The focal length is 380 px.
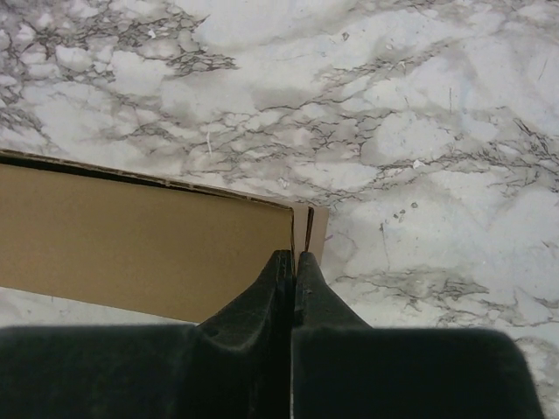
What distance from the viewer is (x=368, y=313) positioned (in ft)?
1.12

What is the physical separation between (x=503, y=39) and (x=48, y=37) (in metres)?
0.43

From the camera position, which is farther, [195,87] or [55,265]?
[195,87]

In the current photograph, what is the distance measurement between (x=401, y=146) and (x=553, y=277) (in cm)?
17.7

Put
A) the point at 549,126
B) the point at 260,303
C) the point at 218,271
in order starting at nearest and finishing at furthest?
the point at 260,303
the point at 218,271
the point at 549,126

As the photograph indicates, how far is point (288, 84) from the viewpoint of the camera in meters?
0.35

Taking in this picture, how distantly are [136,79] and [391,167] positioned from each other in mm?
257

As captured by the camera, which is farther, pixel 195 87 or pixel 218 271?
pixel 195 87

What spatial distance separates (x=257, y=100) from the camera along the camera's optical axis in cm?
35.7

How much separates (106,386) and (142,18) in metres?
0.41

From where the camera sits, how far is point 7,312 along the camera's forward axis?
404 mm

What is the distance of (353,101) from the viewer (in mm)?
342

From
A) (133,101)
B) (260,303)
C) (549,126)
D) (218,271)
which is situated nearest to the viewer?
(260,303)

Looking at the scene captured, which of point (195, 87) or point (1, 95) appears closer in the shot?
point (195, 87)

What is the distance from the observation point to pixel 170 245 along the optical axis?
7.33 inches

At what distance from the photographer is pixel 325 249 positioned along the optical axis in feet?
1.14

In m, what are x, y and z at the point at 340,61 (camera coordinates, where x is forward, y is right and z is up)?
(0.343, 0.056, 0.135)

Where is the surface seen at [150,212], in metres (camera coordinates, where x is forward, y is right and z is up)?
(0.188, -0.062, -0.001)

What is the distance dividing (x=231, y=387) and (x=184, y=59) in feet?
1.21

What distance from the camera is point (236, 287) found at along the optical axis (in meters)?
0.18

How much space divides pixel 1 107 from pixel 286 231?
38.2 centimetres

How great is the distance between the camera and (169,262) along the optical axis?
186 millimetres

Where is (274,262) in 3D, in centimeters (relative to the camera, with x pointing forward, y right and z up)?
(12.7, -0.2, -1.8)
